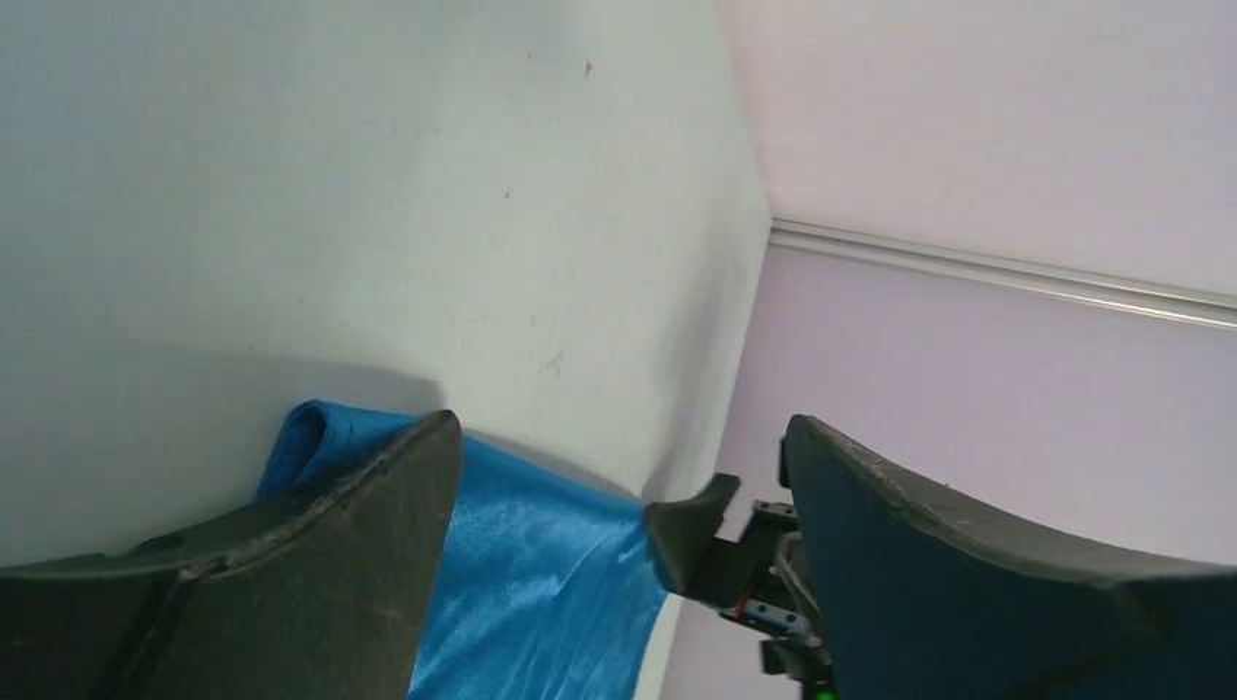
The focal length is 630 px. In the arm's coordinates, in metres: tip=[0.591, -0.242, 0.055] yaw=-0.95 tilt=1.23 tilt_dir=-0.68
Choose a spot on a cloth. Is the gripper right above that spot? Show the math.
Cloth: at (547, 598)
Where the gripper would land: (471, 392)
Offset right in the image: about 0.025 m
Offset up in the image: about -0.128 m
Image right, in the arm's axes = (cos(yaw), sin(yaw)) = (cos(-0.95), sin(-0.95)) = (0.582, -0.813)
Image up, in the arm's axes = (-sin(yaw), cos(yaw)) = (0.813, 0.582)
Move = offset right * image right + offset up * image up = 0.025 * (0.582, -0.813) + (-0.128) * (0.813, 0.582) = (-0.090, -0.095) m
Goal = tip + move = (0.591, -0.242) + (-0.090, -0.095) = (0.501, -0.337) m
Length of the move = sqrt((-0.090)^2 + (-0.095)^2) = 0.131 m
Lined up (within 0.02 m)? 0.131 >= 0.02, so no
